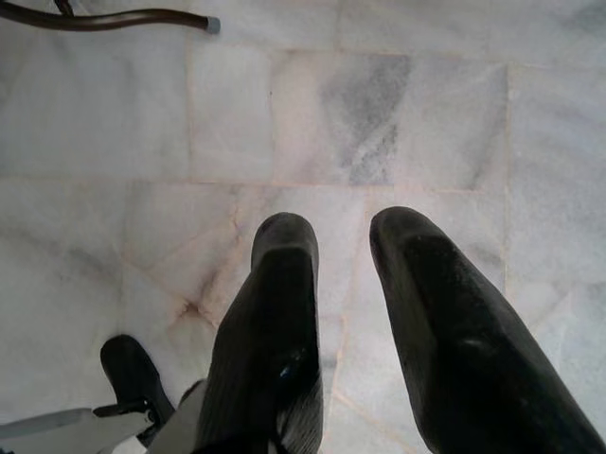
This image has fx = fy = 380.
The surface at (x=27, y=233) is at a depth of 66 cm.
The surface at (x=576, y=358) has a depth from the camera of 67 cm.
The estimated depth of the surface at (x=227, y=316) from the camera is 7 cm.
